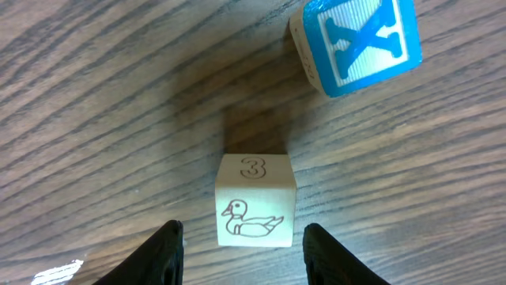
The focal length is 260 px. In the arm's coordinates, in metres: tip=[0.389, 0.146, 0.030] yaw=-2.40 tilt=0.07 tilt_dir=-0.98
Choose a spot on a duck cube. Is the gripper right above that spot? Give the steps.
Duck cube: at (255, 179)
Spot straight below the gripper: (250, 226)
Gap right in the image ≈ 0.001 m
Gap up in the image ≈ 0.018 m
Image right, in the arm's axes = (cos(yaw), sin(yaw)) = (cos(-2.40), sin(-2.40)) = (-0.737, -0.675)
Image up, in the arm's axes = (-sin(yaw), cos(yaw)) = (0.675, -0.737)
Move = gap right × image right + gap up × image up = 0.001 × (-0.737, -0.675) + 0.018 × (0.675, -0.737) = (0.011, -0.014) m
Goal = tip + move = (0.389, 0.146) + (0.011, -0.014) = (0.400, 0.132) m
Distance to move = √(0.011² + (-0.014)²) = 0.018 m
Lined up (within 0.02 m)? 0.018 < 0.02, so yes
